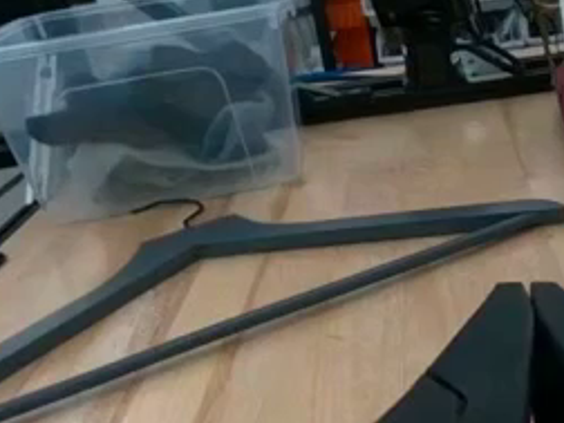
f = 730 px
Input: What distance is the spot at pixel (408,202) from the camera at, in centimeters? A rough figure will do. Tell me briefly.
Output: The camera sees the spot at pixel (408,202) at a depth of 54 cm.
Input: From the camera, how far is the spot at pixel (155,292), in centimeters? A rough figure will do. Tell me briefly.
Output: The spot at pixel (155,292) has a depth from the camera of 51 cm.
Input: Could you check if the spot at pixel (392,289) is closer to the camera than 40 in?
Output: yes
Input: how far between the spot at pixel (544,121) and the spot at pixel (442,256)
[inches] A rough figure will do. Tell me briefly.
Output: From the spot at pixel (544,121) to the spot at pixel (442,256) it is 10 in.
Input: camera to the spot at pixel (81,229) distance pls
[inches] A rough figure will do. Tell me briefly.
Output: From where the picture was taken, the spot at pixel (81,229) is about 25 in away.
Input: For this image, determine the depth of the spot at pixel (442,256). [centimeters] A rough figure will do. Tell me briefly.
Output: Looking through the camera, the spot at pixel (442,256) is about 45 cm away.
